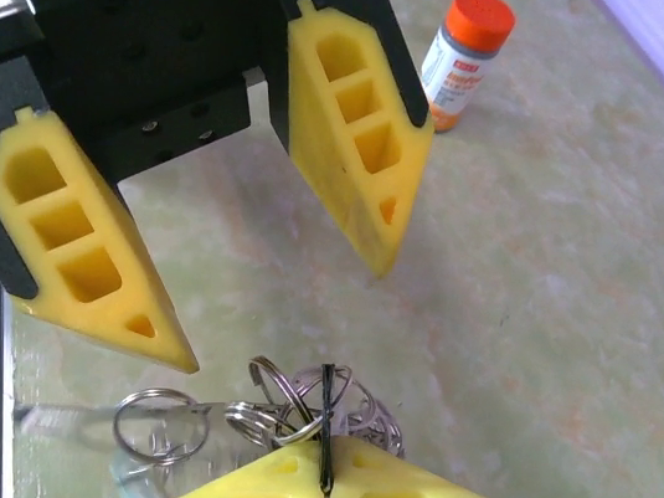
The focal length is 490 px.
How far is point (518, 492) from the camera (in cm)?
30.7
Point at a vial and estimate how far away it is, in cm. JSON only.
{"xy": [477, 26], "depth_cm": 36.1}
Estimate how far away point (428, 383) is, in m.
0.331
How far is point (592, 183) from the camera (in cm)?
47.0
